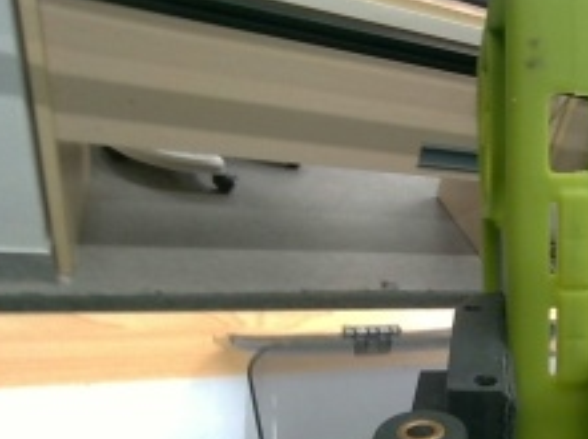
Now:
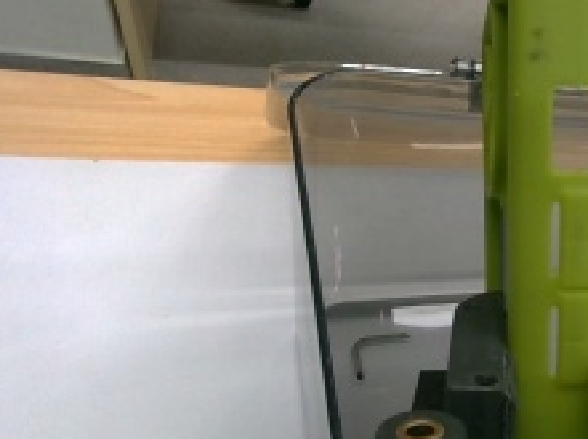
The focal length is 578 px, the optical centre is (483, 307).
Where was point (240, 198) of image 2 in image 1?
[197, 404]
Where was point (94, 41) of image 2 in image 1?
[22, 234]
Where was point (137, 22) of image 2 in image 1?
[66, 216]
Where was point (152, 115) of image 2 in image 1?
[122, 340]
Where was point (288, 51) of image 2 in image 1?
[210, 233]
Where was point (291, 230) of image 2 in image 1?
[235, 426]
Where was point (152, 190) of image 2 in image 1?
[131, 404]
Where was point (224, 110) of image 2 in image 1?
[178, 331]
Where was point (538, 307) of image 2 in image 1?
moved
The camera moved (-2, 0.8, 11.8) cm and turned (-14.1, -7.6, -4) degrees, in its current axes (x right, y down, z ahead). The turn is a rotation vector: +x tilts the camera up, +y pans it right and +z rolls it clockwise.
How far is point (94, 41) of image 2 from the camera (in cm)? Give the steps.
Same point in image 1: (22, 234)
Lens distortion: small
Corrected for the turn = (22, 234) rotated by (14.1, 7.6, 4) degrees = (121, 66)
Disparity in x = 121 - 94 = 27 px
Pixels from centre = 121 - 483 = -362 px
Depth = (focal length · move right - pixels from centre · move ahead) / disparity = (578 · (-2) - (-362) · 11.8) / 27 = (-1156 - (-4271.6)) / 27 = 3115.6 / 27 = 115.4 cm
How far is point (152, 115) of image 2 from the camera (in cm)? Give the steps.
Same point in image 1: (122, 340)
Lens distortion: small
Corrected for the turn = (122, 340) rotated by (14.1, 7.6, 4) degrees = (219, 177)
Disparity in x = 219 - 152 = 67 px
Pixels from centre = 219 - 483 = -264 px
Depth = (focal length · move right - pixels from centre · move ahead) / disparity = (578 · (-2) - (-264) · 11.8) / 67 = (-1156 - (-3115.2)) / 67 = 1959.2 / 67 = 29.2 cm
